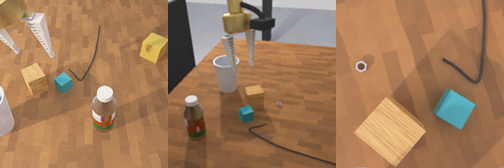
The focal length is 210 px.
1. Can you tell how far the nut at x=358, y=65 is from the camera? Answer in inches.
10.4
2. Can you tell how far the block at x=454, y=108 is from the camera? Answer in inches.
9.4
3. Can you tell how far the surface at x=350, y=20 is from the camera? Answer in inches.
10.7
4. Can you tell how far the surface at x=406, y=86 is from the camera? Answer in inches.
10.7
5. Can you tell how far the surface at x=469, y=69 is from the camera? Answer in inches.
10.9
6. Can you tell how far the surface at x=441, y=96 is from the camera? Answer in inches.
10.8
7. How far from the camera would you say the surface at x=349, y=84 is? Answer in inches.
10.6
